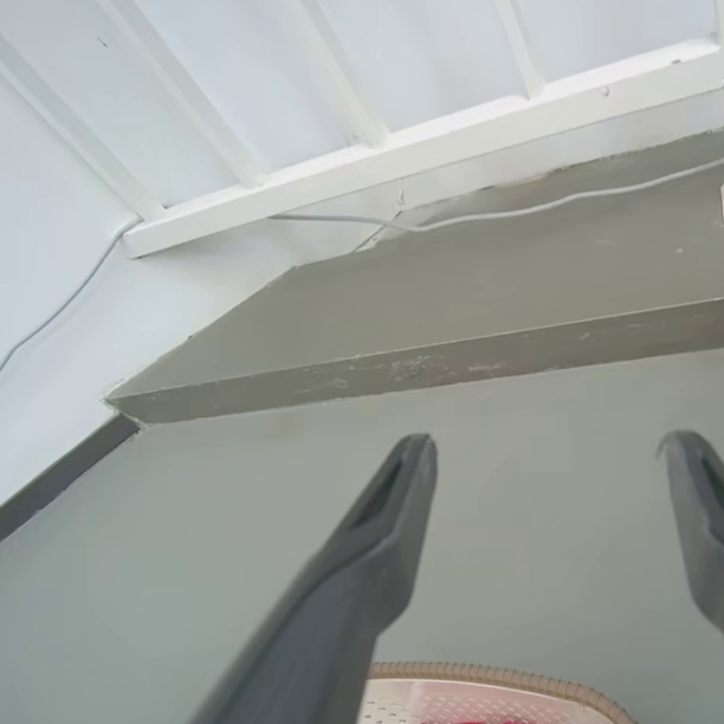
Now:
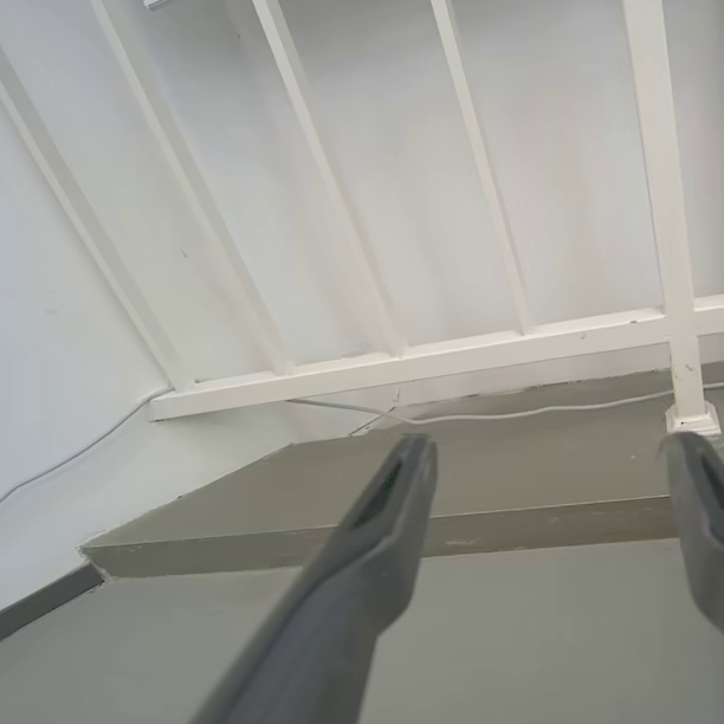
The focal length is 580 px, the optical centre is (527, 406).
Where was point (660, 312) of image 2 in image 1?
[714, 43]
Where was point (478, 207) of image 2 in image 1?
out of view
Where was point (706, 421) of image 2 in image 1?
out of view
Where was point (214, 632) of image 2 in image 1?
[248, 473]
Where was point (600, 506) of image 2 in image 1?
[640, 315]
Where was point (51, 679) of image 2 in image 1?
[108, 528]
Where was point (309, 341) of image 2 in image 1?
[285, 141]
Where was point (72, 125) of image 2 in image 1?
out of view
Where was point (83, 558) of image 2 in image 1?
[111, 409]
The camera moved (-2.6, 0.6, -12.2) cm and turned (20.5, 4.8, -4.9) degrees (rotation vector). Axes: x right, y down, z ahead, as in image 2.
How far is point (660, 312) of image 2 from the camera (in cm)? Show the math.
Match in image 1: (714, 43)
Lens distortion: small
Without the rotation = (714, 43) rotated by (-20.5, -4.8, 4.9) degrees = (658, 304)
Shift in y = 304 − 312 = -8 px, too small to triangulate
Depth ≈ 74.8 cm
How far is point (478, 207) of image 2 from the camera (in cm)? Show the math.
Match in image 1: out of view, so can't triangulate
Depth ≈ 94.9 cm
